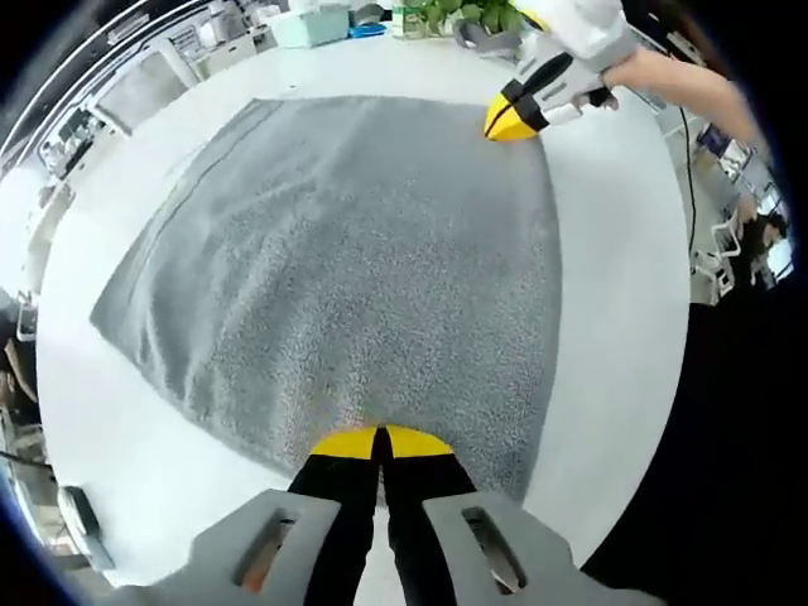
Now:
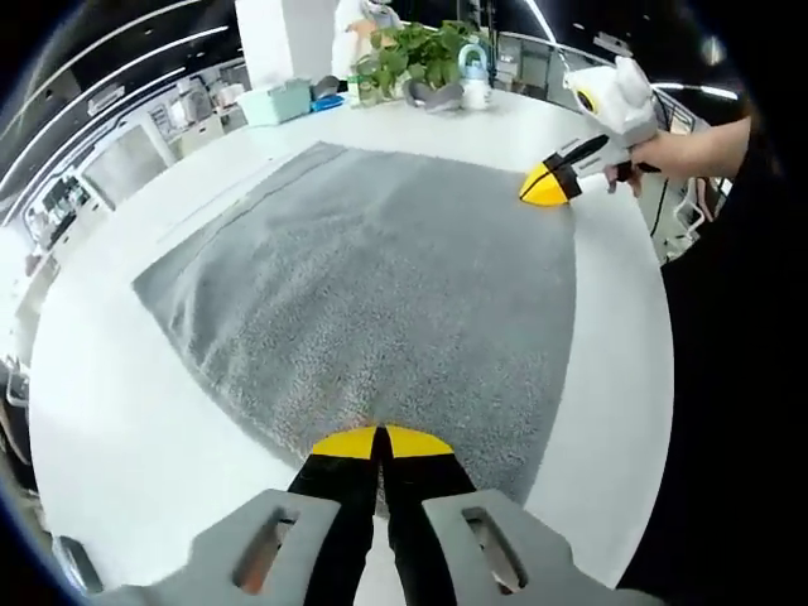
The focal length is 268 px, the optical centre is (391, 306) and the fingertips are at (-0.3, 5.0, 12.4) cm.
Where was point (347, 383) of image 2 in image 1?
[337, 388]
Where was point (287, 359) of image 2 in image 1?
[268, 374]
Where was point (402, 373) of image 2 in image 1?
[391, 367]
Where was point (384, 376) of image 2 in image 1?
[374, 376]
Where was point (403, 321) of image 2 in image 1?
[382, 306]
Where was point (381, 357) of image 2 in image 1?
[367, 354]
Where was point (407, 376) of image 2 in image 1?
[397, 371]
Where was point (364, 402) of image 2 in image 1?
[359, 407]
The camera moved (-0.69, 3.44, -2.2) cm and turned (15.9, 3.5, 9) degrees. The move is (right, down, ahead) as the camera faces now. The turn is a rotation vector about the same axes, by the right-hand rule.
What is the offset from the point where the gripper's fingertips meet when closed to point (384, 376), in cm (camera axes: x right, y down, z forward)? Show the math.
Same point in image 1: (374, 376)
Lens distortion: small
Corrected for the turn = (374, 376) rotated by (-15.9, -3.5, -9) degrees = (373, 468)
Shift in y = 468 - 376 = 92 px
Pixels from centre = 468 - 306 = 162 px
Depth = (focal length * move down - pixels from centre * move ahead) / shift = (268 * 3.44 - 162 * (-2.2)) / 92 = (921.92 - (-356.4)) / 92 = 1278.32 / 92 = 13.9 cm
Right of the camera = (x - centre x) * depth / focal length = (384 - 391) * 13.9 / 268 = -0.4 cm
Down from the camera = (y - centre y) * depth / focal length = (376 - 306) * 13.9 / 268 = 3.6 cm
Offset = (right, down, depth) - fingertips = (-0.4, 3.6, 13.9) - (-0.3, 5.0, 12.4) = (-0.1, -1.4, 1.5) cm
If I closed now, would that point be between the fingertips? maybe
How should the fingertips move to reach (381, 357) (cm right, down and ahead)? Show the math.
Same point in image 1: (367, 354)
Lens distortion: small
Corrected for the turn = (367, 354) rotated by (-15.9, -3.5, -9) degrees = (362, 442)
Shift in y = 442 - 357 = 85 px
Pixels from centre = 442 - 306 = 136 px
Depth = (focal length * move down - pixels from centre * move ahead) / shift = (268 * 3.44 - 136 * (-2.2)) / 85 = (921.92 - (-299.2)) / 85 = 1221.12 / 85 = 14.4 cm
Right of the camera = (x - centre x) * depth / focal length = (381 - 391) * 14.4 / 268 = -0.5 cm
Down from the camera = (y - centre y) * depth / focal length = (357 - 306) * 14.4 / 268 = 2.7 cm
Offset = (right, down, depth) - fingertips = (-0.5, 2.7, 14.4) - (-0.3, 5.0, 12.4) = (-0.2, -2.3, 2.0) cm
If I closed now, would that point be between the fingertips? no
